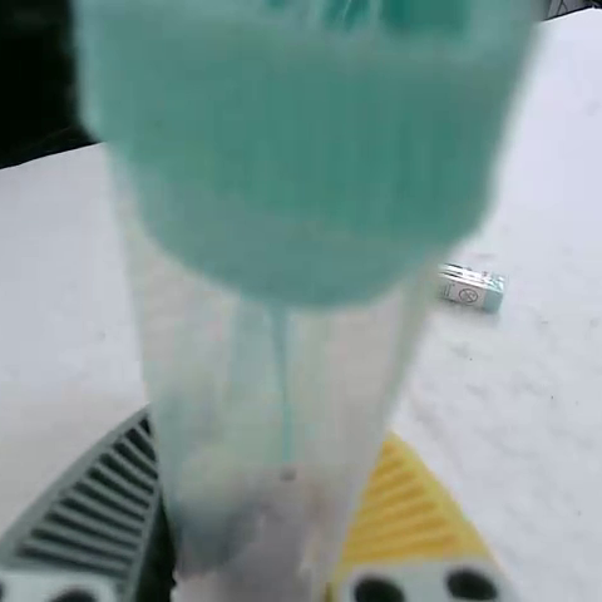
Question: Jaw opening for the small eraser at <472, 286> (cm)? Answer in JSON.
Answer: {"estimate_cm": 2.0}

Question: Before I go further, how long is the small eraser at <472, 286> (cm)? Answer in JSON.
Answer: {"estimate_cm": 3.3}

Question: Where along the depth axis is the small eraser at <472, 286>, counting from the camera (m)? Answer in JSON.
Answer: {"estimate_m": 0.306}

